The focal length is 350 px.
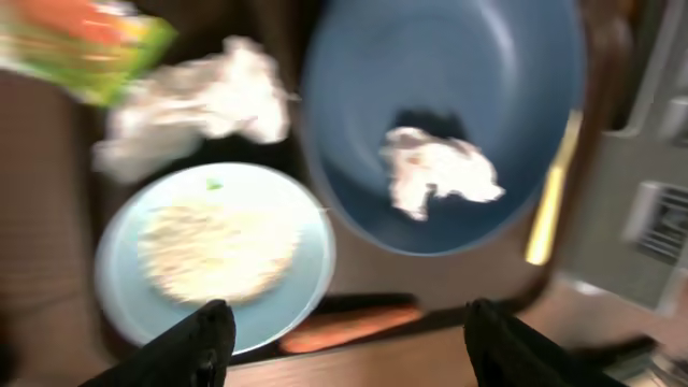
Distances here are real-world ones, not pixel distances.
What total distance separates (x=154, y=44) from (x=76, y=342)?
195 mm

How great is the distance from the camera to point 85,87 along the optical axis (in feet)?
0.548

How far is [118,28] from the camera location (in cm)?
17.2

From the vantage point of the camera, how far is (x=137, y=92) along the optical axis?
18.3 centimetres

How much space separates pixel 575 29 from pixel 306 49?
178 mm

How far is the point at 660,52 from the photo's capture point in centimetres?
28.6

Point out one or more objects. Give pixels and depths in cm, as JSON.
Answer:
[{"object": "carrot", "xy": [349, 329], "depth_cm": 27.2}, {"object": "crumpled tissue", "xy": [199, 102], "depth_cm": 17.3}, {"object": "green-and-orange wrapper", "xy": [92, 39], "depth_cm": 16.6}]

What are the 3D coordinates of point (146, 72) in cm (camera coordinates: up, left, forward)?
(6.7, 11.0, 19.0)

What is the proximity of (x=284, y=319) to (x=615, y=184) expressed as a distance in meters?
0.316

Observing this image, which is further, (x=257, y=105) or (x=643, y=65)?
(x=643, y=65)

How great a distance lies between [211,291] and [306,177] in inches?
3.84

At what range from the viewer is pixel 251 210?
22.8cm

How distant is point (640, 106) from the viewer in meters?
0.299

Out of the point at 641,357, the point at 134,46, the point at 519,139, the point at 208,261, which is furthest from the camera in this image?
the point at 641,357

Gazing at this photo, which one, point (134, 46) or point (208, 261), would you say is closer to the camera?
point (134, 46)

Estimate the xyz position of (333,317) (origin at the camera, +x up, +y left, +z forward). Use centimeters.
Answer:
(-9.6, 1.0, 27.2)

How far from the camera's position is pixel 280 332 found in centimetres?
21.8

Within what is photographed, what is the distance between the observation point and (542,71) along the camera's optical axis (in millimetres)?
252
